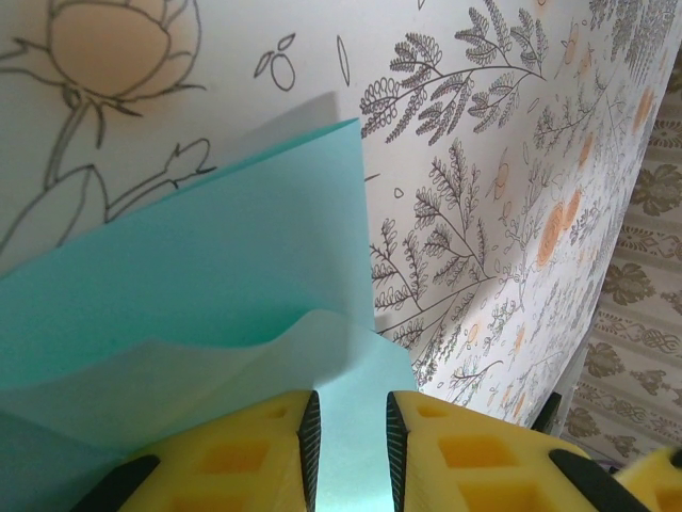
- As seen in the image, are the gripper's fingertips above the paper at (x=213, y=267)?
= no
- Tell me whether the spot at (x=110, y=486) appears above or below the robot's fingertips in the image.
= below
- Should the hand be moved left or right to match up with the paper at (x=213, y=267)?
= left
